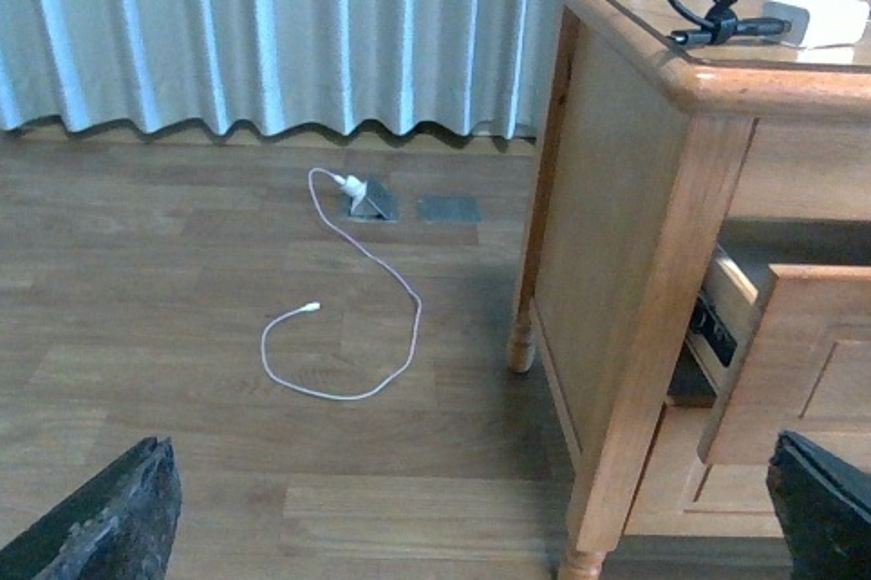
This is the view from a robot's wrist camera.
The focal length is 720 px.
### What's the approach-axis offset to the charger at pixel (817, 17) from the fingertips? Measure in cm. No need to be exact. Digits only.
36

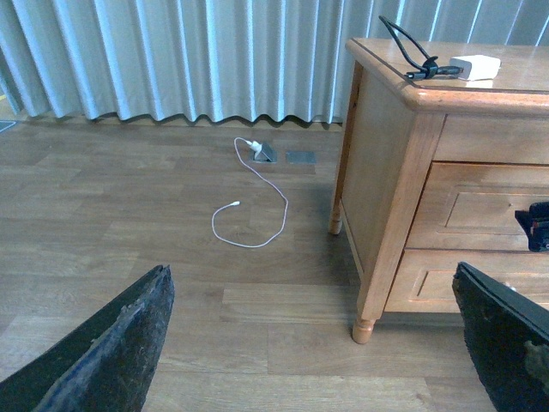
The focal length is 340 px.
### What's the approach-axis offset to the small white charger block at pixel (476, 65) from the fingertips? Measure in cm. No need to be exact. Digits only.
36

